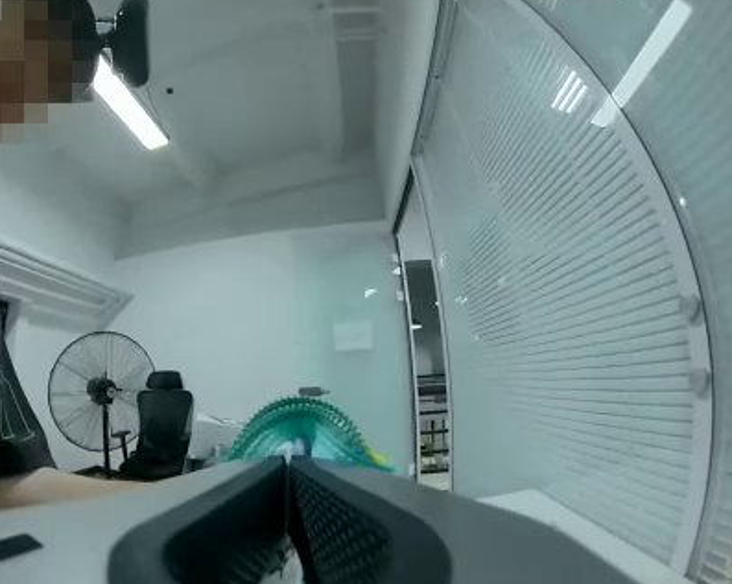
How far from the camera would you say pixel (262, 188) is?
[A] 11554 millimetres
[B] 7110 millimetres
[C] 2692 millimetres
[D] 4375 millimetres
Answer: [C] 2692 millimetres
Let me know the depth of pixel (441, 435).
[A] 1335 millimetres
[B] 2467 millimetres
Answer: [B] 2467 millimetres
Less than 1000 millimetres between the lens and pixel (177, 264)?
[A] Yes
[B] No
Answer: [B] No
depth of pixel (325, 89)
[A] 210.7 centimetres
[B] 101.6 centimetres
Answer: [A] 210.7 centimetres
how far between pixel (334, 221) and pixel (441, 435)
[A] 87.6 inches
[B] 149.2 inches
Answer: [A] 87.6 inches
